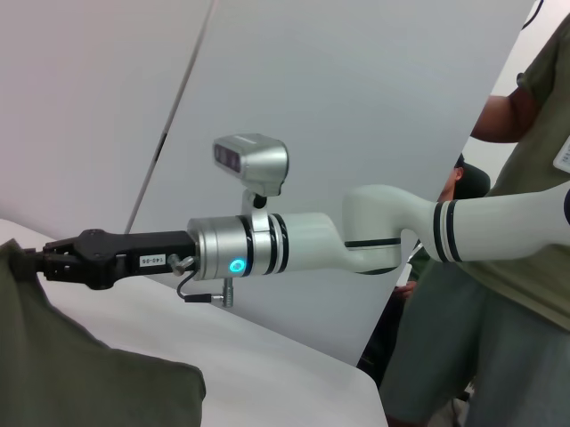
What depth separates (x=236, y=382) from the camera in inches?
23.62

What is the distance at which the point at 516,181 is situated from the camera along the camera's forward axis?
90.8cm

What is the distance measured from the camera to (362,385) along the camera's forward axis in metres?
0.727

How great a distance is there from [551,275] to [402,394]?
440mm

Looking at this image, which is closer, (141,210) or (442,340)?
(141,210)

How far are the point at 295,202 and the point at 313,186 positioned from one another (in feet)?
0.110

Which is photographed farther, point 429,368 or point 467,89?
point 429,368

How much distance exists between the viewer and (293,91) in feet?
2.389

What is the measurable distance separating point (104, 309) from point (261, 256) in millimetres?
241

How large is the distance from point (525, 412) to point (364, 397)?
1.214 ft

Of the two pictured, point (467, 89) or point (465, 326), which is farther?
point (465, 326)

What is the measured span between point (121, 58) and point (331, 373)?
1.658 ft

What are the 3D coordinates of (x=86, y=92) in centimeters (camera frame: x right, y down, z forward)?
(-26.1, -16.8, 74.3)

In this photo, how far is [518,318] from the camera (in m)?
0.929

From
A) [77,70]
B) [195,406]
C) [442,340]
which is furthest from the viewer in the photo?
[442,340]

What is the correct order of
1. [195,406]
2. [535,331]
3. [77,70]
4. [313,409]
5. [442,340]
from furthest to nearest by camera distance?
[442,340] → [535,331] → [77,70] → [313,409] → [195,406]

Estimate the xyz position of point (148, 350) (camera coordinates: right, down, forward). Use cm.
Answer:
(-14.0, 14.4, 58.4)

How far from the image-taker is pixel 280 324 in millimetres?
787

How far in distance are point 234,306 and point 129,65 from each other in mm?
365

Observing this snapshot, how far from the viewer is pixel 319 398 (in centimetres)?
63.9

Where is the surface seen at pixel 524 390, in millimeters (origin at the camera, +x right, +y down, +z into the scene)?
(405, 289, 907)

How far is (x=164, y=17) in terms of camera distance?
71.9 cm

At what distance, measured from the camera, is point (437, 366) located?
110.4 cm
